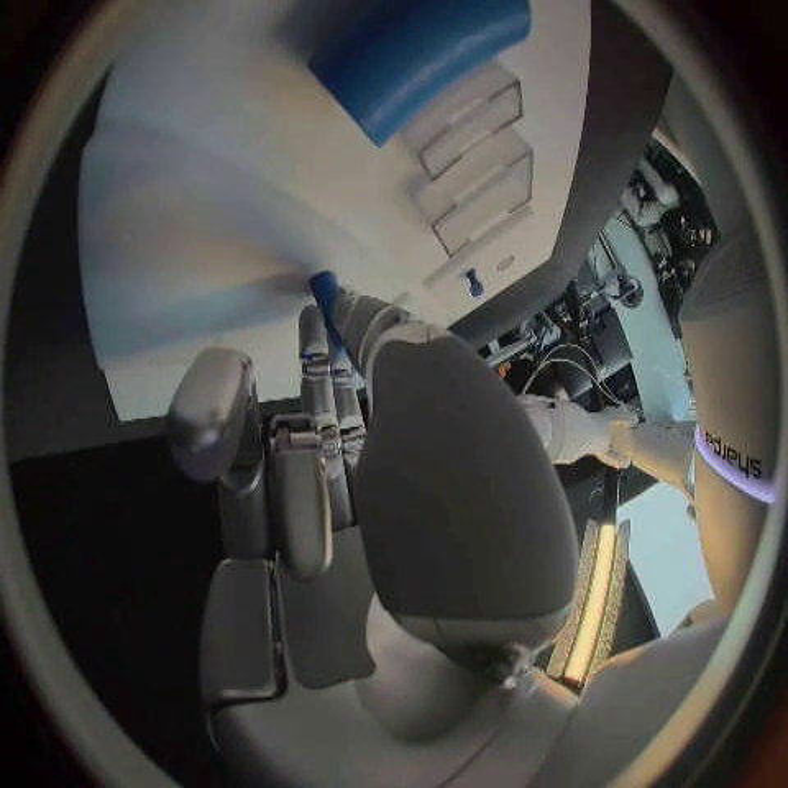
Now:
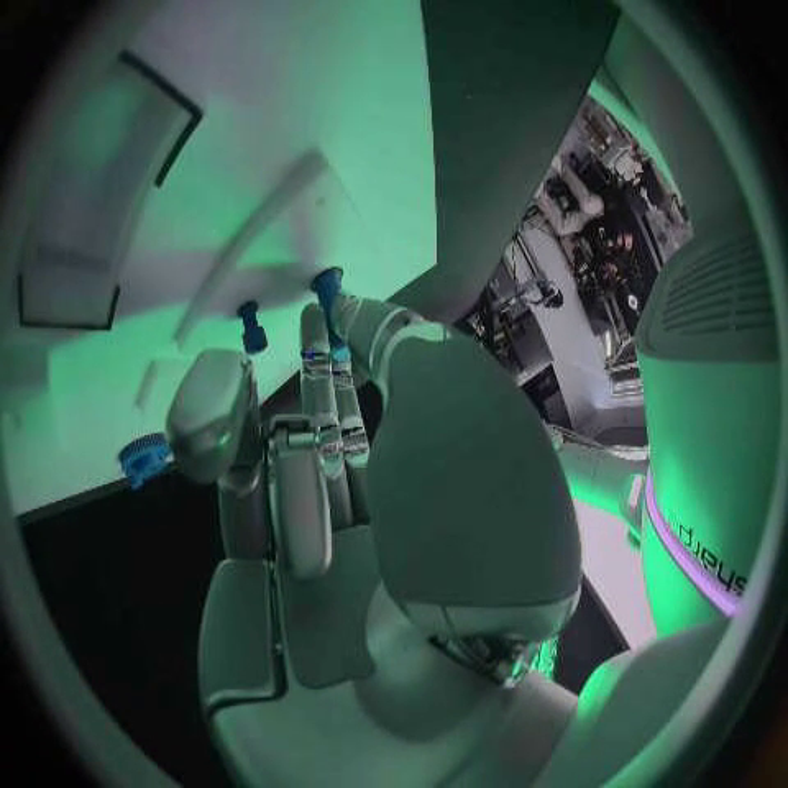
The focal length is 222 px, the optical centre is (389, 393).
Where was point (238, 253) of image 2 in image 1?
[485, 242]
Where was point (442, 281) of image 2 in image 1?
[547, 272]
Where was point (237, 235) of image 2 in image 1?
[488, 234]
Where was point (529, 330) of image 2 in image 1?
[609, 326]
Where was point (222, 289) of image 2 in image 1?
[469, 258]
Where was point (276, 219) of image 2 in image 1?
[504, 230]
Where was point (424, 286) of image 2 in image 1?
[536, 275]
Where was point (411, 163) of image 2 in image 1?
[554, 208]
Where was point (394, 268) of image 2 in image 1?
[528, 261]
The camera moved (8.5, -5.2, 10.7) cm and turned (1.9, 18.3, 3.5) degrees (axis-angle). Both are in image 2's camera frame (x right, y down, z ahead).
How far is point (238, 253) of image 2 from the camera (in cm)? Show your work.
Same point in image 1: (485, 242)
Lens distortion: too large to triangulate
Depth ≈ 7.6 cm
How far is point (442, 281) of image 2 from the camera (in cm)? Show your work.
Same point in image 1: (547, 272)
Lens distortion: too large to triangulate
Depth ≈ 28.3 cm
